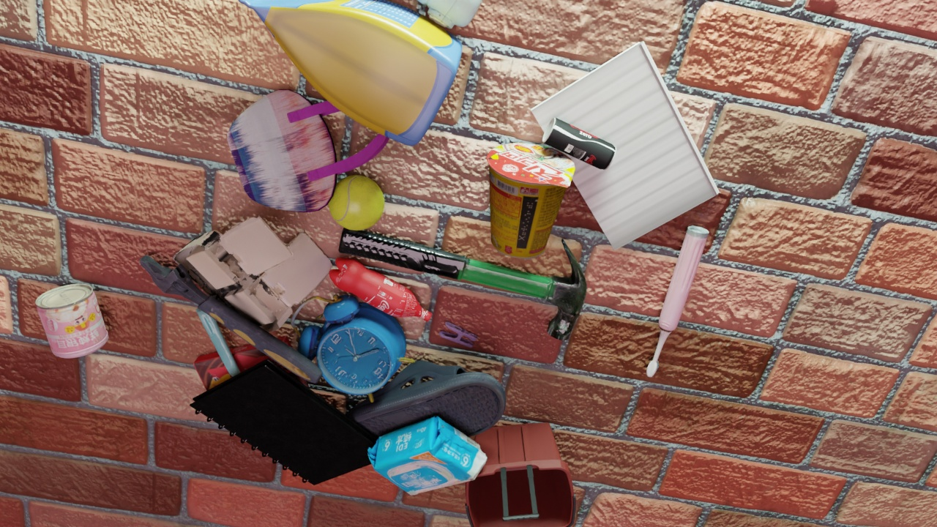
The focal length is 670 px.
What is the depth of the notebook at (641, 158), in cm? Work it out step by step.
Edge pixels: (585, 74), (665, 223)
Physical size across the line of sight ≈ 20.0 cm
Size in pixels = √((665 - 585)² + (223 - 74)²) = 169 px
Distance = focal length · physical size / size in pixels = 670 · 20.0 / 169 = 79.3 cm
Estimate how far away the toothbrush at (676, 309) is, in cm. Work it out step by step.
Edge pixels: (699, 226), (649, 377)
Physical size across the line of sight ≈ 20.9 cm
Size in pixels = √((699 - 649)² + (377 - 226)²) = 159 px
Distance = focal length · physical size / size in pixels = 670 · 20.9 / 159 = 88.1 cm
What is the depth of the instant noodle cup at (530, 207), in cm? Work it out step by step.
Edge pixels: (530, 143), (530, 257)
Physical size across the line of sight ≈ 13.4 cm
Size in pixels = 257 - 143 = 114 px
Distance = focal length · physical size / size in pixels = 670 · 13.4 / 114 = 78.8 cm
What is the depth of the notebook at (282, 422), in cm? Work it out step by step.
Edge pixels: (226, 380), (360, 468)
Physical size across the line of sight ≈ 22.0 cm
Size in pixels = √((360 - 226)² + (468 - 380)²) = 160 px
Distance = focal length · physical size / size in pixels = 670 · 22.0 / 160 = 92.1 cm
